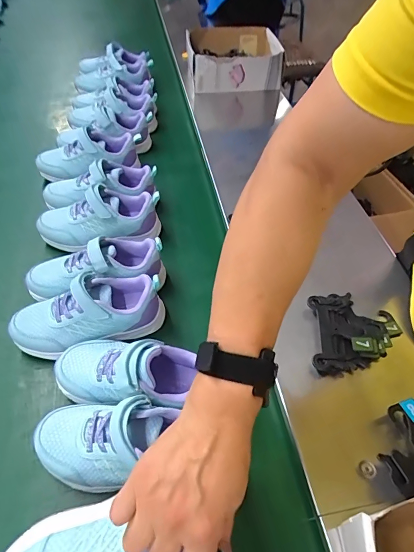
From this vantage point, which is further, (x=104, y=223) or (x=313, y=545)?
(x=104, y=223)

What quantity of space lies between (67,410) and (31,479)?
0.079m

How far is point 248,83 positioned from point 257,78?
0.025 metres

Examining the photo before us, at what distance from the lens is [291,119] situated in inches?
10.76

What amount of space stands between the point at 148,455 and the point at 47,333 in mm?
237

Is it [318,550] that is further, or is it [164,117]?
[164,117]

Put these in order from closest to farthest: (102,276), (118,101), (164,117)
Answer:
(102,276)
(118,101)
(164,117)

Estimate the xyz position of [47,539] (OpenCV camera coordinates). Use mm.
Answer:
(-125, 207, 288)

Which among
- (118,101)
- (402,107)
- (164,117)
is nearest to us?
(402,107)

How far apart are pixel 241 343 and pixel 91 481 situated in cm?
22.4

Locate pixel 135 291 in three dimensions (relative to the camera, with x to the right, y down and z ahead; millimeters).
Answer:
(-98, 22, 504)

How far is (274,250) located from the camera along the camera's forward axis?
27.3cm

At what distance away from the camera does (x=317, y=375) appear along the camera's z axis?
44.1cm

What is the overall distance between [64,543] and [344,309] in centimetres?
38.7

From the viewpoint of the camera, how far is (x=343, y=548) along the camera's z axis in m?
0.323

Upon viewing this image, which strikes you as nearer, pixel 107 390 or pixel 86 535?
pixel 86 535

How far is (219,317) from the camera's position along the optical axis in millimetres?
288

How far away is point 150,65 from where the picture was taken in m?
1.012

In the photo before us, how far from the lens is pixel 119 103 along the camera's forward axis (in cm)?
81.3

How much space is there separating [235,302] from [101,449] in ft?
0.664

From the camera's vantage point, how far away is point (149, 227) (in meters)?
0.593

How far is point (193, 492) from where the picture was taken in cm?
25.1

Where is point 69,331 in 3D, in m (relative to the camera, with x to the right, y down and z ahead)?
(-0.168, 0.067, 0.448)
